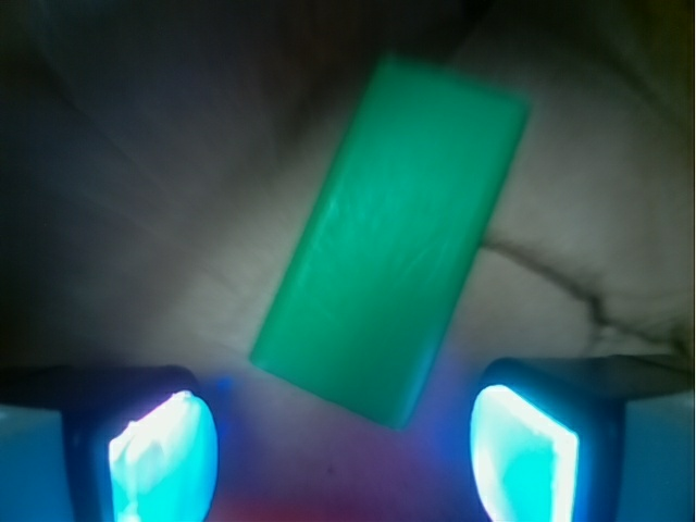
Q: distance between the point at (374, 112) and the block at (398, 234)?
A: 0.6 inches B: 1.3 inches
B
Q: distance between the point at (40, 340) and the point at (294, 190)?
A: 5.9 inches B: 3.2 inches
B
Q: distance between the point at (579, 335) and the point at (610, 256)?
0.8 inches
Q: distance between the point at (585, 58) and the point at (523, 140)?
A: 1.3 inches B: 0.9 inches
A
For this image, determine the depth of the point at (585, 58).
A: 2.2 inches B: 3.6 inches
B
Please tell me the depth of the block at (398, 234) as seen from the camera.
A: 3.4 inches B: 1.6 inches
A
